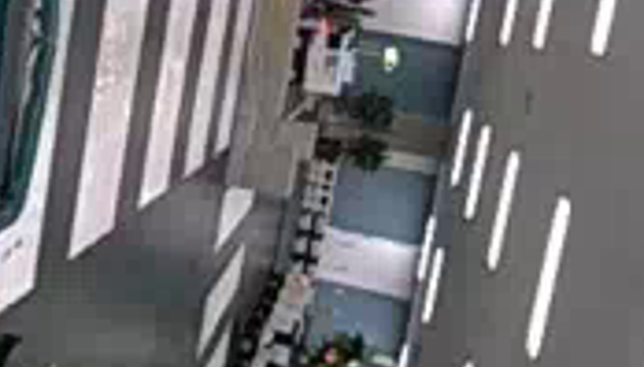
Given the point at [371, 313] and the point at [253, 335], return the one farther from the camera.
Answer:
The point at [371, 313]
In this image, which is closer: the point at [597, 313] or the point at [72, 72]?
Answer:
The point at [72, 72]
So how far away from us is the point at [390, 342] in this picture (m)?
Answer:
15.18 metres
